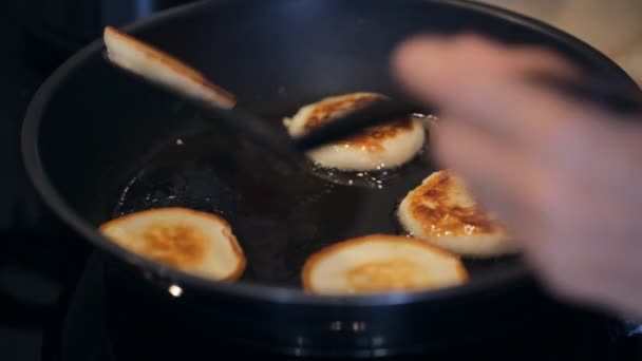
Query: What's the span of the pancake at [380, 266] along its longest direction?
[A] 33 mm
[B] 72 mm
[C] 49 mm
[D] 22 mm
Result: B
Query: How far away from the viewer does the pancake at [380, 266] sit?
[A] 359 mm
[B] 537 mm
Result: B
